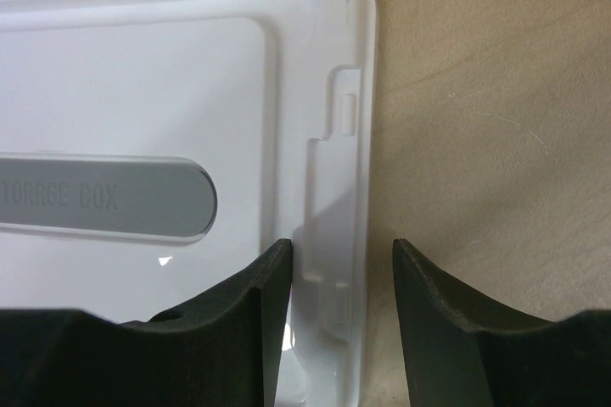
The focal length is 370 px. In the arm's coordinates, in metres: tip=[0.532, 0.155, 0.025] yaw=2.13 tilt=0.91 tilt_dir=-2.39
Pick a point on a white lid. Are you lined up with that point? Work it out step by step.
White lid: at (221, 86)
Spot straight below the gripper: (342, 247)
Gap right in the image ≈ -0.049 m
Gap up in the image ≈ 0.066 m
Image right, in the arm's axes = (cos(yaw), sin(yaw)) = (cos(2.13), sin(2.13)) = (-0.531, 0.848)
Image up, in the arm's axes = (-sin(yaw), cos(yaw)) = (-0.848, -0.531)
Move = gap right · image right + gap up · image up = -0.049 · (-0.531, 0.848) + 0.066 · (-0.848, -0.531) = (-0.030, -0.077) m
New position = tip + move = (0.532, 0.155) + (-0.030, -0.077) = (0.502, 0.078) m
Distance to move = √((-0.030)² + (-0.077)²) = 0.083 m
Lined up (within 0.02 m)? 0.083 ≥ 0.02, so no
